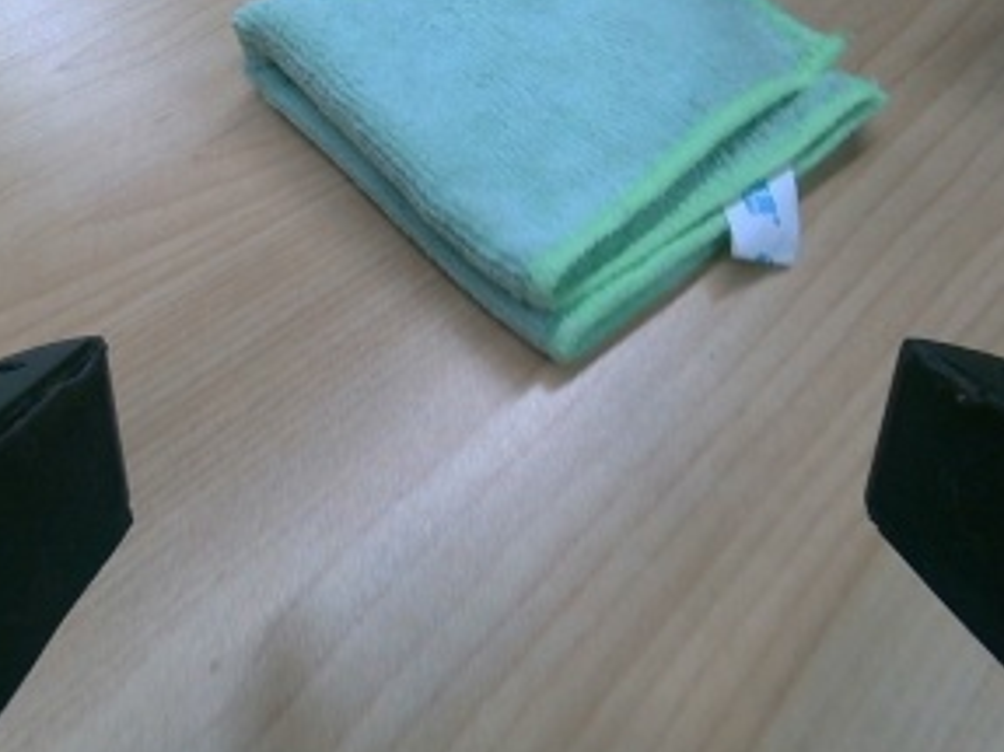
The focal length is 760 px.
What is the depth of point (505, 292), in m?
0.165
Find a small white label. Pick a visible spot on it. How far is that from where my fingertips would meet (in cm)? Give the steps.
Where the fingertips would meet: at (515, 388), depth: about 11.2 cm
Small white label: at (764, 222), depth: about 17.6 cm
Forward = object depth - fingertip depth = 17.6 - 11.2 = 6.4 cm
Right of the fingertips: about 6.3 cm
Down from the fingertips: about -3.7 cm
Straight-line distance = sqrt(forward^2 + right^2 + down^2) = sqrt(6.4^2 + 6.3^2 + (-3.7)^2) = 9.7 cm
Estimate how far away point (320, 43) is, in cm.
18.4
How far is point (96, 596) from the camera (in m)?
0.143
